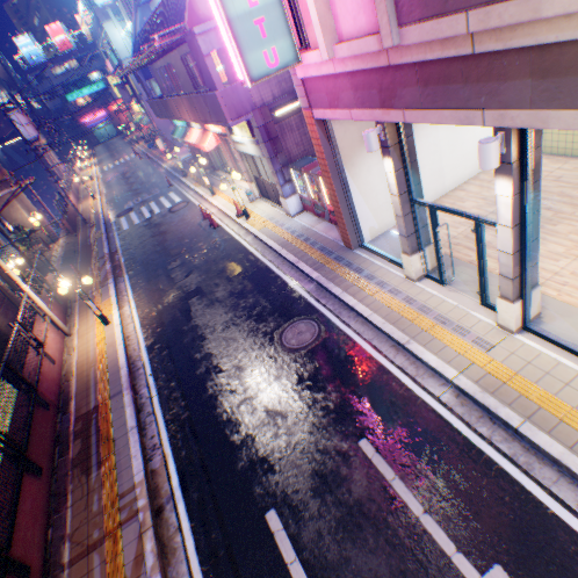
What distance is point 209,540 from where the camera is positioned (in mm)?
6752

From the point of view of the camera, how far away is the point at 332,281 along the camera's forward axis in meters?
11.2

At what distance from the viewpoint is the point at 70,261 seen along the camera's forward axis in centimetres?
2146

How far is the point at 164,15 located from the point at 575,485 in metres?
19.9

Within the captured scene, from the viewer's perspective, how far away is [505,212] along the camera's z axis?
6.12 meters

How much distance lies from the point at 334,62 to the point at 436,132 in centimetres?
565

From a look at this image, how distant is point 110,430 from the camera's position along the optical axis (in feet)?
31.5

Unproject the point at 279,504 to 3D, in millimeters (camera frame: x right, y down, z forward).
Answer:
(-166, 3918, 6794)

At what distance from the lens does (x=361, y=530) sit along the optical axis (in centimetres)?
597

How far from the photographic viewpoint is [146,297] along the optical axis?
15.3 metres

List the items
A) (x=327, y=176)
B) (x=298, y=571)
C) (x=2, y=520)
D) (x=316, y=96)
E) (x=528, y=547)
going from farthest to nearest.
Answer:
(x=327, y=176)
(x=316, y=96)
(x=2, y=520)
(x=298, y=571)
(x=528, y=547)

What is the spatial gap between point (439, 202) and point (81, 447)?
42.3 ft

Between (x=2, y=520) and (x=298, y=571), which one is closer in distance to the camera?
(x=298, y=571)

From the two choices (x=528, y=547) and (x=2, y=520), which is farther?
(x=2, y=520)

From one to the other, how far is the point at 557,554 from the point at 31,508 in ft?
30.8

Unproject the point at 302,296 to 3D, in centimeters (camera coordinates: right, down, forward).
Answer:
(44, 23, 1156)

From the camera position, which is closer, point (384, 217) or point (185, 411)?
point (185, 411)

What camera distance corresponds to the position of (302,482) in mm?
6955

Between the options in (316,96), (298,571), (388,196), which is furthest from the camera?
(388,196)

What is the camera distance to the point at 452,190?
42.6 ft

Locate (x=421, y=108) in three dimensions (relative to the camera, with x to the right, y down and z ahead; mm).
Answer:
(2353, -3185, 6456)

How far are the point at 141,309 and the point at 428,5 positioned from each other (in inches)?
518

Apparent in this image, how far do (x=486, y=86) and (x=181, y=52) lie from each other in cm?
1779
